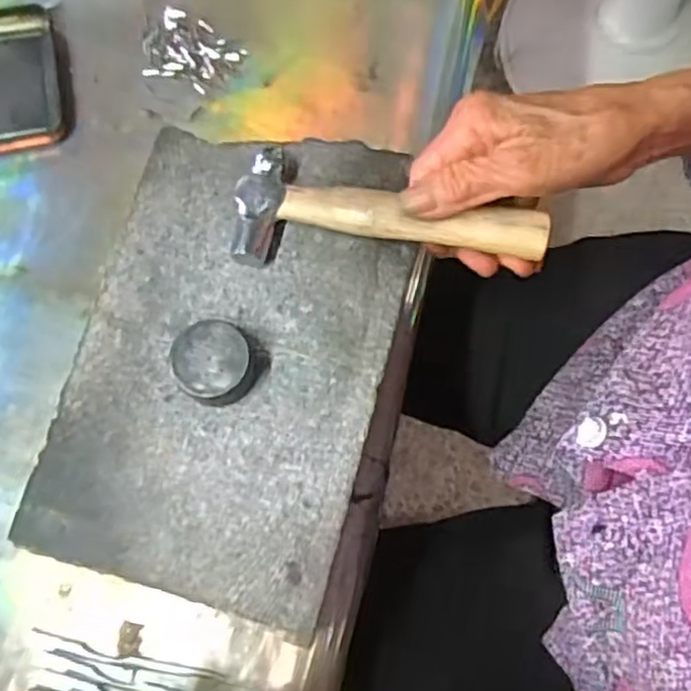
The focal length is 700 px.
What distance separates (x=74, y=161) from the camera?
1.510ft

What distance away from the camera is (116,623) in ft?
1.22

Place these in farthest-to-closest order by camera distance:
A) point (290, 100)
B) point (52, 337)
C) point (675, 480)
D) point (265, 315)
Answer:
point (290, 100) → point (52, 337) → point (265, 315) → point (675, 480)

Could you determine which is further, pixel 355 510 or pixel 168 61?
pixel 168 61

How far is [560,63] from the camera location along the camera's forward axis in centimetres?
108.9

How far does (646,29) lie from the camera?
3.382 feet

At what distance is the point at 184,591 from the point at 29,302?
0.21 metres

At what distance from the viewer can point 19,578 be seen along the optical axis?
1.252 feet

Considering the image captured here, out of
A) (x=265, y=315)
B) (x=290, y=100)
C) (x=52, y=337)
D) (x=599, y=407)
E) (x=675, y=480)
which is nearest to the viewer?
(x=675, y=480)

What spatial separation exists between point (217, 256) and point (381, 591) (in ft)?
0.81

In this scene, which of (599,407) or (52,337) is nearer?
(599,407)

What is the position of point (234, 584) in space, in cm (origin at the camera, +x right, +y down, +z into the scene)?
(-5.1, 11.0, 31.5)

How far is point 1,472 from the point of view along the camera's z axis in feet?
1.30

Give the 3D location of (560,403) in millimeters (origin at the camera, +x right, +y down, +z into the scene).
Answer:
(122, 33, 393)

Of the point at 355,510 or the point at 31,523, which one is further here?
the point at 355,510

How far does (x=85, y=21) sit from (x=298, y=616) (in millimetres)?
419

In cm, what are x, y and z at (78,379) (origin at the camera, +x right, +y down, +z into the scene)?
(-13.3, 1.7, 34.9)

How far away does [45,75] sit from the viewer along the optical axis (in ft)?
1.58

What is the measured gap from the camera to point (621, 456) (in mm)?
290

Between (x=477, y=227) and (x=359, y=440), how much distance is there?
11.7cm

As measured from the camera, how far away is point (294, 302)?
1.167 ft

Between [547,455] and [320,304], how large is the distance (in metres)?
0.15

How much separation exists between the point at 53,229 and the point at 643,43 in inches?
37.25
